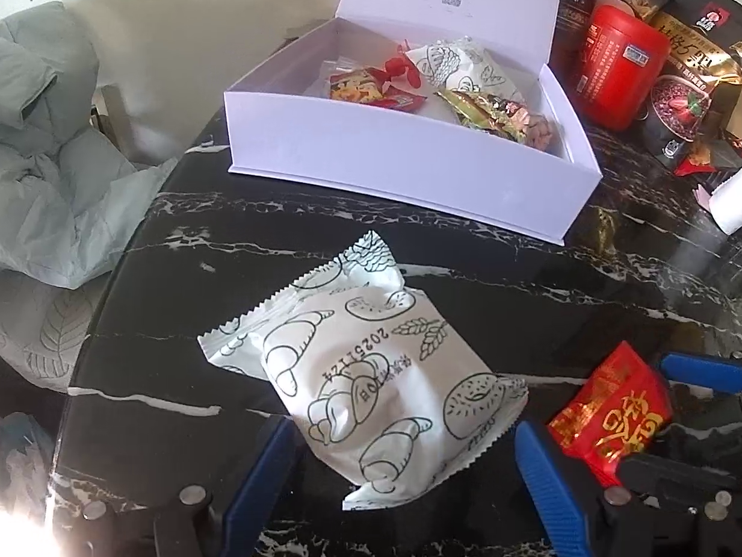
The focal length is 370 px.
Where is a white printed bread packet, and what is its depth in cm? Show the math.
Position in the image: (386, 394)
Edges: (301, 431), (435, 308)
Span in the image = sqrt((435 - 301)^2 + (431 - 308)^2) = 182 px
Real span ≈ 6.1 cm
Depth = focal length * real span / span in the image = 370 * 6.1 / 182 = 12.4 cm
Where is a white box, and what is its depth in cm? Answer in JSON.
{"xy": [389, 154], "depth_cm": 19.0}
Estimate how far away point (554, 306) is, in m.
0.197
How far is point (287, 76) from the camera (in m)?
0.233
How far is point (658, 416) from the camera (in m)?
0.136
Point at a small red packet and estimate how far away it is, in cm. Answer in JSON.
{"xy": [623, 404], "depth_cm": 14.5}
